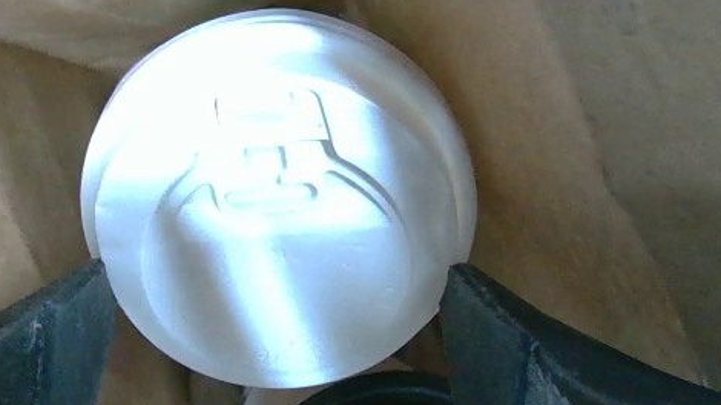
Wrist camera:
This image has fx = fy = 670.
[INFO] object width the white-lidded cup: 80 millimeters
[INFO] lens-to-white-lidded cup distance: 136 millimeters
